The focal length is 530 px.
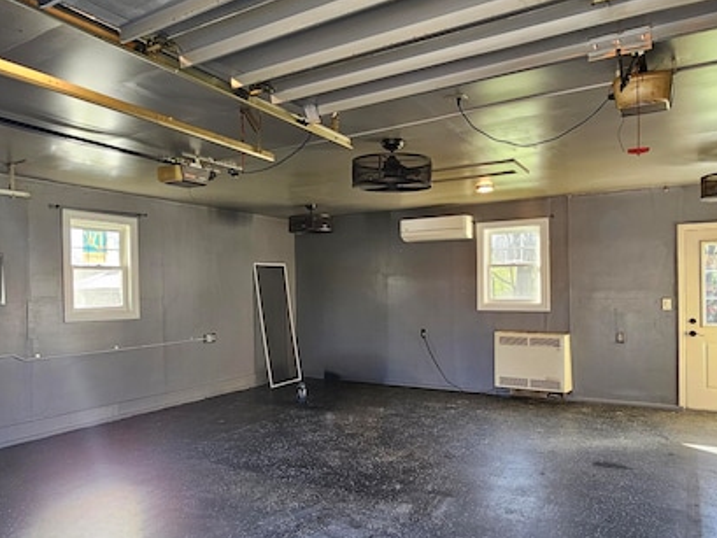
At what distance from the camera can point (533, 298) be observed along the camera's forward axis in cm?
664

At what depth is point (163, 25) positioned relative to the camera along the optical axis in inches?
76.1

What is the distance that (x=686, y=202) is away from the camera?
19.3 feet

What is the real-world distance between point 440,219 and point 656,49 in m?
4.31

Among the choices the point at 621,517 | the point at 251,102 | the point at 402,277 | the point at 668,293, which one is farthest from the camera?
the point at 402,277

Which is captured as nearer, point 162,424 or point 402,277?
point 162,424

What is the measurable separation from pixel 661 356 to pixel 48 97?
20.2 feet

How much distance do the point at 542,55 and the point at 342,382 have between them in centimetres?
619

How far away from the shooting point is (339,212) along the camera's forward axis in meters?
7.63

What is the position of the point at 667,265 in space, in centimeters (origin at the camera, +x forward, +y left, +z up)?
(597, -333, 2)

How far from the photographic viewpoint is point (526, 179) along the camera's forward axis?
212 inches

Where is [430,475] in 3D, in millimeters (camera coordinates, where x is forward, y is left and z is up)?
(3820, -513, -1500)

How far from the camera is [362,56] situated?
2.36 m

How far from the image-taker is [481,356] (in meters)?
6.88

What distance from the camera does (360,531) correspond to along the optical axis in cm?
290

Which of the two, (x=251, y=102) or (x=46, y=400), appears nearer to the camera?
(x=251, y=102)

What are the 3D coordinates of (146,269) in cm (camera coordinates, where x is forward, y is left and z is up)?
(596, 242, -1)

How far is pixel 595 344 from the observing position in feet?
20.6

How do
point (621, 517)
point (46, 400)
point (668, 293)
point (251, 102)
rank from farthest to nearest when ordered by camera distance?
point (668, 293) > point (46, 400) > point (621, 517) > point (251, 102)

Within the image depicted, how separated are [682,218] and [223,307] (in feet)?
17.9

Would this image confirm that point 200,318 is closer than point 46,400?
No

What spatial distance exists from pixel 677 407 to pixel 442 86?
5063 mm

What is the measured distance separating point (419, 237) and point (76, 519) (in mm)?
4990
